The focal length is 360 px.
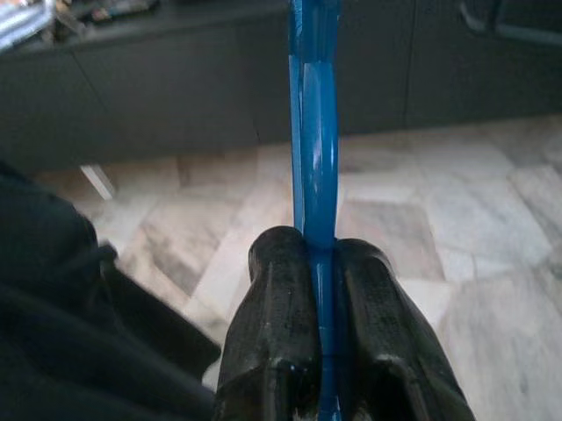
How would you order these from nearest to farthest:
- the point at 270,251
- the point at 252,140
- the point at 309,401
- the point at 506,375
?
the point at 309,401, the point at 270,251, the point at 506,375, the point at 252,140

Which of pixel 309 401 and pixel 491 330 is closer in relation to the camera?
pixel 309 401

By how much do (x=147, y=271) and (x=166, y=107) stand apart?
18.90 inches

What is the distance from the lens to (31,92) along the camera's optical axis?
899mm

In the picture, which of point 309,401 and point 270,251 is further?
point 270,251

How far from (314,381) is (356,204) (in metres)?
1.052

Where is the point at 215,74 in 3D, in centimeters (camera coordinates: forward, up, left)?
(84.7, 32.6, 16.0)

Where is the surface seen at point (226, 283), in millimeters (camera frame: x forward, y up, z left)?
(977, -202, 153)

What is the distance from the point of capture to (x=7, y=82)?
0.882 meters

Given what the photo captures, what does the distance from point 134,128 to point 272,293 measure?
3.322 ft

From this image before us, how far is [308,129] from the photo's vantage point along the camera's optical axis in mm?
84

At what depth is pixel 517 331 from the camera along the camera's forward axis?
30.04 inches

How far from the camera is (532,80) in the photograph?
2.704 ft

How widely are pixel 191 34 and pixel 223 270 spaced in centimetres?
60.8

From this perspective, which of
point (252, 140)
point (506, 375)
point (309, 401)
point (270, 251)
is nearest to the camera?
point (309, 401)

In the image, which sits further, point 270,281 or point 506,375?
point 506,375

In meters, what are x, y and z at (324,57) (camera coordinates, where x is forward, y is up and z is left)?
(0.089, 0.038, -0.010)

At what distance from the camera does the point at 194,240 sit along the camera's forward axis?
3.639 ft

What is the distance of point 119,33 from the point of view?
2.619 ft

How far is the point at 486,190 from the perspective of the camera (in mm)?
1024

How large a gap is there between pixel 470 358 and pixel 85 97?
3.588ft

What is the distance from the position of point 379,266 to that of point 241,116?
0.895 metres

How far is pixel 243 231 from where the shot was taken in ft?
3.606
